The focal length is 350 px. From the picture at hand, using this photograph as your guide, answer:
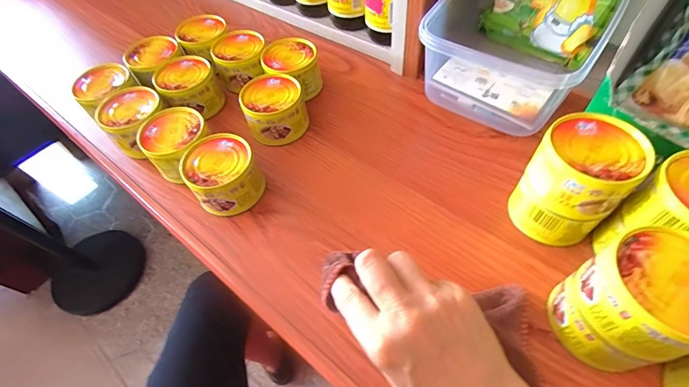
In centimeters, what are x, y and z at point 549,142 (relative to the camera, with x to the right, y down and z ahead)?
(15.9, -4.0, 27.1)

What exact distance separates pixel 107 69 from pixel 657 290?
612mm

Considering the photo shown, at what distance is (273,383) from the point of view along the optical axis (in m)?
1.01

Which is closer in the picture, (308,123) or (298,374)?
(308,123)

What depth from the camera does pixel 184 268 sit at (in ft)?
4.17

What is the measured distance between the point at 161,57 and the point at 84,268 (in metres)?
1.23

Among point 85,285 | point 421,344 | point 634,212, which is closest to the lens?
point 421,344

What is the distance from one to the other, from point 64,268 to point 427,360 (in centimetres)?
162.3

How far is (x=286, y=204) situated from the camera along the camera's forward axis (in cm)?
36.8

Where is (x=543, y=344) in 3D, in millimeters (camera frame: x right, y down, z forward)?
(154, 118, 270)

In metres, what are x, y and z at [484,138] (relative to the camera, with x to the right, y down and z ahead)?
(0.161, -0.064, 0.402)

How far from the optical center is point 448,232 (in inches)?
13.43

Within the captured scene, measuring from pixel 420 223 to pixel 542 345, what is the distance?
0.465ft

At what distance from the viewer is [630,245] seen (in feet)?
0.72

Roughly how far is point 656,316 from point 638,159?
0.12 metres

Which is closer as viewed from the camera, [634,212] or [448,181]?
[634,212]

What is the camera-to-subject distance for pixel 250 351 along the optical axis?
0.98m

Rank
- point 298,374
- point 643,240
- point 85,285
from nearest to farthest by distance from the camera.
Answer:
point 643,240 < point 298,374 < point 85,285

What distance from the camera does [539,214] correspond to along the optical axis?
30.1 centimetres

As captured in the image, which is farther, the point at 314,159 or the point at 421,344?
the point at 314,159

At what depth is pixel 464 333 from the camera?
0.676 ft

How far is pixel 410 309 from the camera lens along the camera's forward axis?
20.5 centimetres

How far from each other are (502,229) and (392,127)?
17.8cm
